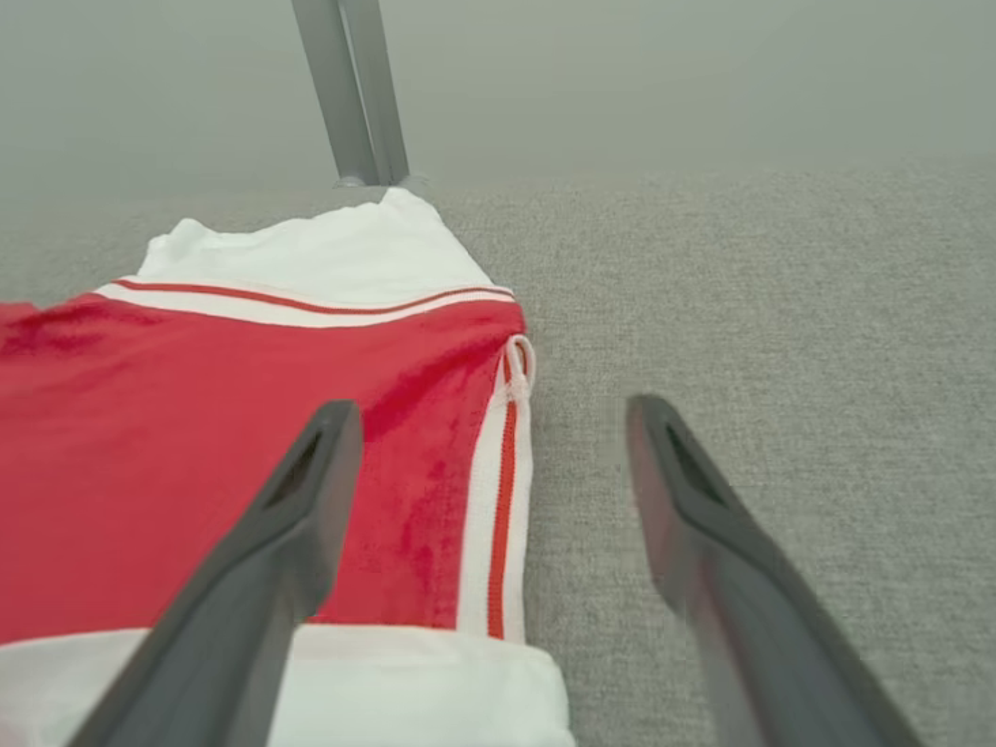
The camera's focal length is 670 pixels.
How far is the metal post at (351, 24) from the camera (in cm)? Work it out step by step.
Physical span ≈ 7.6 cm
Edge pixels: (300, 35), (382, 19)
Span in pixels = sqrt((382 - 300)^2 + (35 - 19)^2) = 84 px
Depth = focal length * physical span / span in pixels = 670 * 7.6 / 84 = 60.6 cm
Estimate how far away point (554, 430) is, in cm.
19.7
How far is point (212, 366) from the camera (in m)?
0.226
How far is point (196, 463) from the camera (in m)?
0.197
